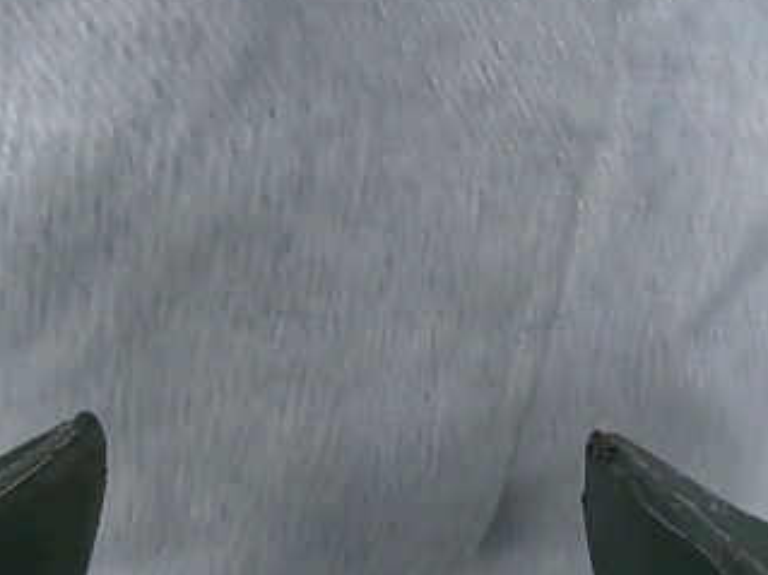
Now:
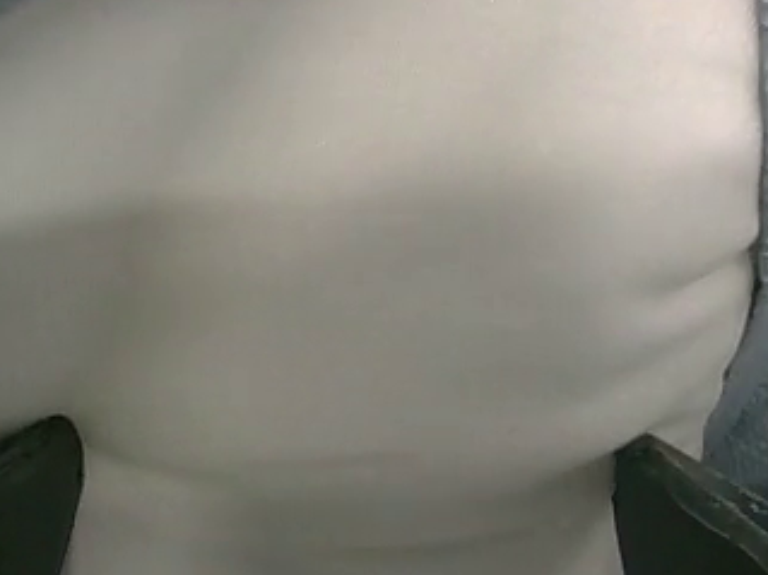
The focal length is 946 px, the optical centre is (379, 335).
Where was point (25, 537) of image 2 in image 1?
on the gripper
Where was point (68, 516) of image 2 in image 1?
on the gripper
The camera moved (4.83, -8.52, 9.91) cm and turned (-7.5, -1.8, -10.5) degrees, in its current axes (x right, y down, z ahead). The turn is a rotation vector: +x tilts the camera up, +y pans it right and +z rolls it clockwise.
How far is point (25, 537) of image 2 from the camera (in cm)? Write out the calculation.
In image 1: it moves with the camera, so can't triangulate
Estimated depth ≈ 12.6 cm
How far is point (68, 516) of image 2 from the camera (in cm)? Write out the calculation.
In image 1: it moves with the camera, so can't triangulate
Estimated depth ≈ 14.1 cm
